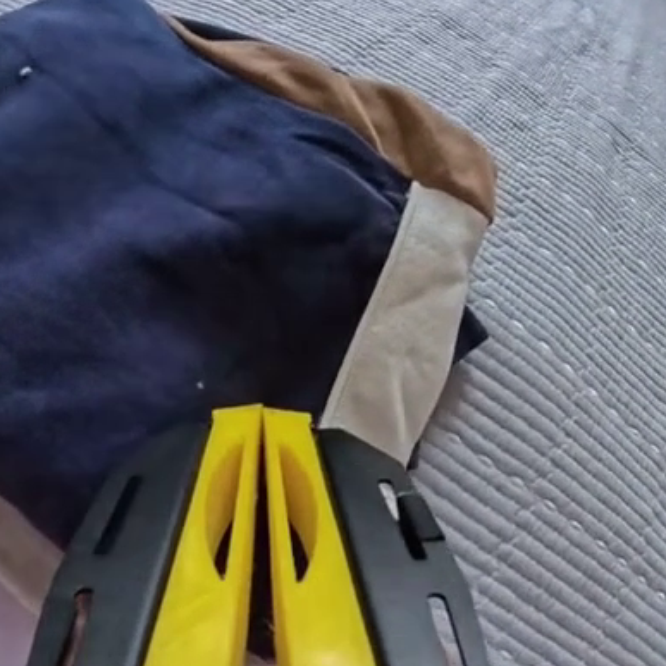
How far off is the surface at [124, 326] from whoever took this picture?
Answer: 14.6 centimeters
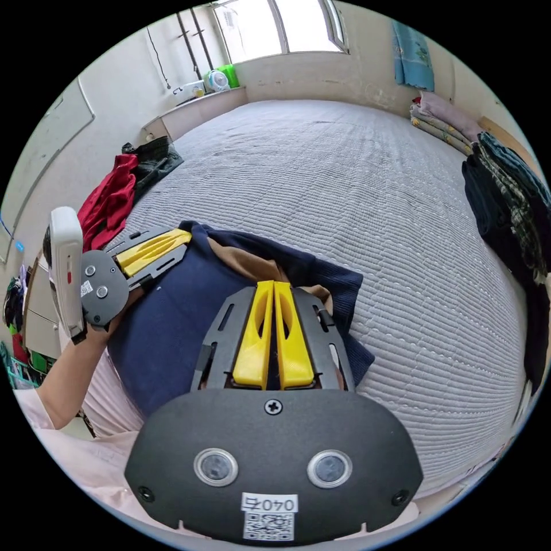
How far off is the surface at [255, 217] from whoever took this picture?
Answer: 23.7 centimeters
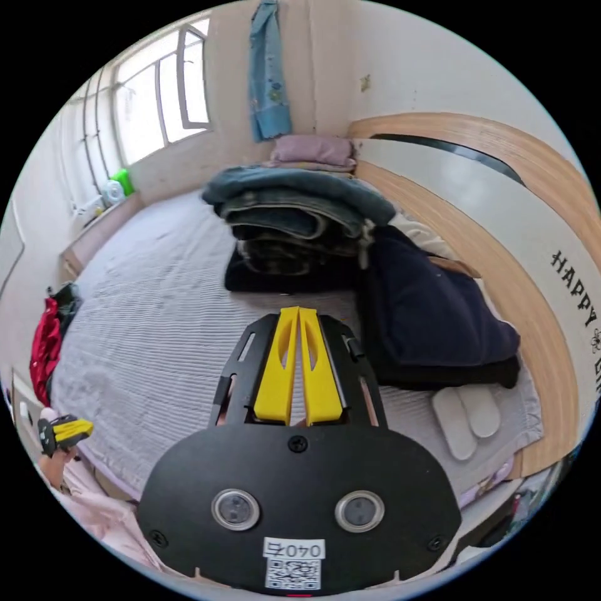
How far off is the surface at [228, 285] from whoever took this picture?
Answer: 38.1 centimeters
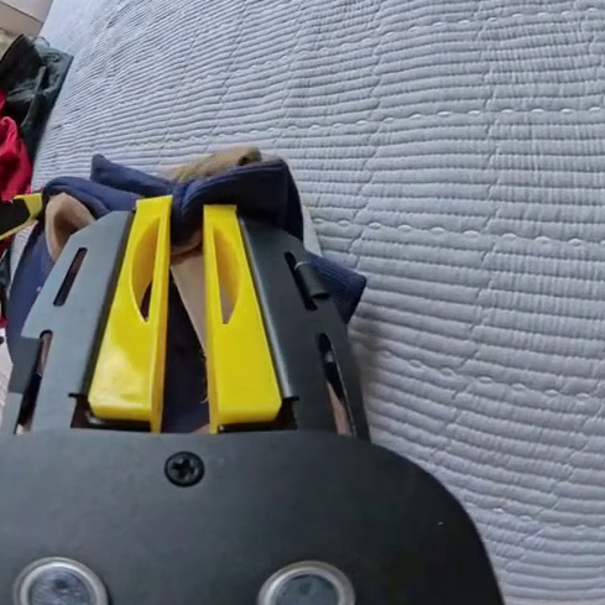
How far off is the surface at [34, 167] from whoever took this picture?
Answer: 48.3 centimeters
